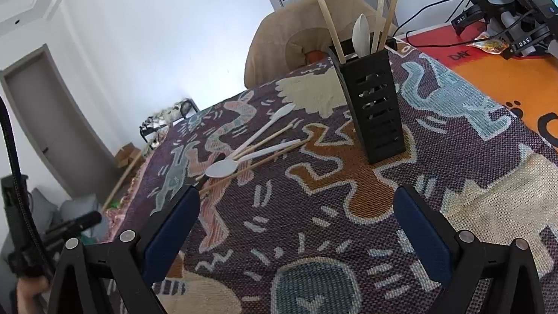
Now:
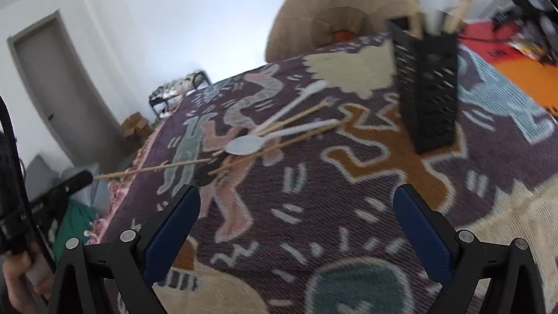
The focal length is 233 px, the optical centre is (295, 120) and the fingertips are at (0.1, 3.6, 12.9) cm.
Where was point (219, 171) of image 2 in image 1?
[201, 192]
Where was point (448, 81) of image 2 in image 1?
[385, 96]
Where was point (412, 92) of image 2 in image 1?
[353, 110]
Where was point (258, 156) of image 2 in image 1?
[233, 177]
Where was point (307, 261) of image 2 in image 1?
[270, 263]
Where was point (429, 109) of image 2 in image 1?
[373, 123]
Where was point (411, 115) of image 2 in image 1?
[358, 130]
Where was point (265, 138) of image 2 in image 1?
[239, 161]
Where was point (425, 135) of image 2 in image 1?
[373, 146]
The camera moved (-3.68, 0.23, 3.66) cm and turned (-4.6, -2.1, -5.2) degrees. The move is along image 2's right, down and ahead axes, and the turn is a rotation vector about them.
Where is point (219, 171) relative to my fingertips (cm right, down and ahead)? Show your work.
Match in image 1: (201, 192)
Lens distortion: too large to triangulate
Depth ≈ 29.8 cm
Right of the camera ≈ -10.4 cm
Down from the camera ≈ 6.9 cm
Offset = (right, down, depth) − fingertips = (-10.4, 6.9, 29.8) − (0.1, 3.6, 12.9) = (-10.5, 3.3, 16.9) cm
Between the fingers? no
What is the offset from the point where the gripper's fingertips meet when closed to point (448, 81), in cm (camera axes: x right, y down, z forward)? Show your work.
Match in image 1: (385, 96)
Lens distortion: too large to triangulate
Depth ≈ 16.4 cm
Right of the camera ≈ 12.9 cm
Down from the camera ≈ -3.3 cm
Offset = (right, down, depth) − fingertips = (12.9, -3.3, 16.4) − (0.1, 3.6, 12.9) = (12.8, -6.9, 3.5) cm
Between the fingers? no
